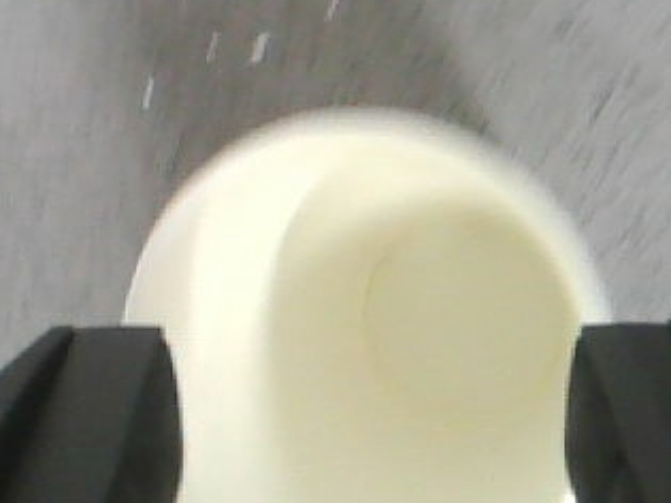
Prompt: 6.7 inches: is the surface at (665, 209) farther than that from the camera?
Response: Yes

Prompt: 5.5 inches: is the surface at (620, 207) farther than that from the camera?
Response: Yes

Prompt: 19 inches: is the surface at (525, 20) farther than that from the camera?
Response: No

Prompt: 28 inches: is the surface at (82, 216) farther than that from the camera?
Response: No

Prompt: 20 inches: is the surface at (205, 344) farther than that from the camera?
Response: No

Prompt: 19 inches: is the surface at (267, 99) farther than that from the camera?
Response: No

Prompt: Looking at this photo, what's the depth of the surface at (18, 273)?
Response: 13.9 inches

